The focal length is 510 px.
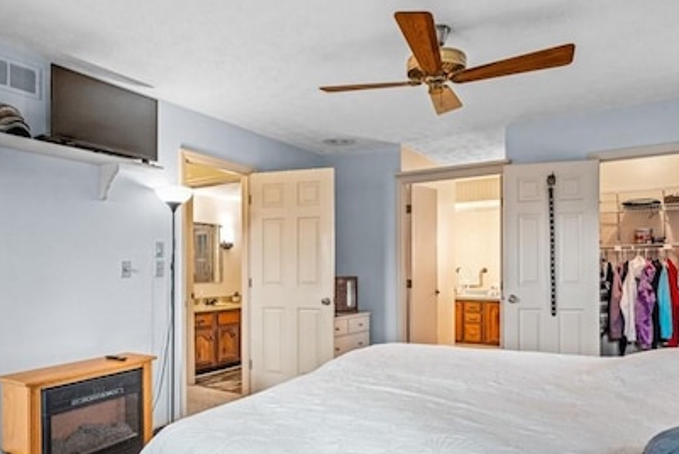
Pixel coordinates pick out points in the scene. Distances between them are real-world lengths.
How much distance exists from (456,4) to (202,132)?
7.67ft

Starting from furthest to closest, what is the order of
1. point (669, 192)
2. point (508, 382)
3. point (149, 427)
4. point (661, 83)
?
1. point (669, 192)
2. point (661, 83)
3. point (149, 427)
4. point (508, 382)

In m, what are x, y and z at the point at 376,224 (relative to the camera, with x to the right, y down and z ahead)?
(0.38, -0.01, 5.50)

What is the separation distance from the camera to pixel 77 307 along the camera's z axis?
10.2 feet

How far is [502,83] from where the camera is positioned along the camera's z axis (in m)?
3.67

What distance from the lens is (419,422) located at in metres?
1.57

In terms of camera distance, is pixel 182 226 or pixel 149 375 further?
pixel 182 226

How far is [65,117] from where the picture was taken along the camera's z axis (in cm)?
306

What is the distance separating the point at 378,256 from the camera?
544 cm

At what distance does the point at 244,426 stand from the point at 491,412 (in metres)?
0.83

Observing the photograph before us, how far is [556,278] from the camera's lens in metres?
4.24

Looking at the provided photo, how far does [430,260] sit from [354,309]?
128 cm

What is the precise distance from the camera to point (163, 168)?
146 inches

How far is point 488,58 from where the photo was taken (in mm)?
3176

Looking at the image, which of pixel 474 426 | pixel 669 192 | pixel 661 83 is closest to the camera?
pixel 474 426

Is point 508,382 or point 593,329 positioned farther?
point 593,329

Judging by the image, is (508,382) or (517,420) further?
(508,382)

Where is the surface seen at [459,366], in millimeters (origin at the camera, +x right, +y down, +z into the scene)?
(548, 649, 2354)

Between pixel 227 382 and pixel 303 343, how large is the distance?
1338 mm

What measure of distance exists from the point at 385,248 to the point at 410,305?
66 cm

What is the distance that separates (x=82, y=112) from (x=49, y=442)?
195cm

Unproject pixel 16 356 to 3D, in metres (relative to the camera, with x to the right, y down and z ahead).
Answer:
(-1.84, 0.74, 2.75)

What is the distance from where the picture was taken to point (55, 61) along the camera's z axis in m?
3.08
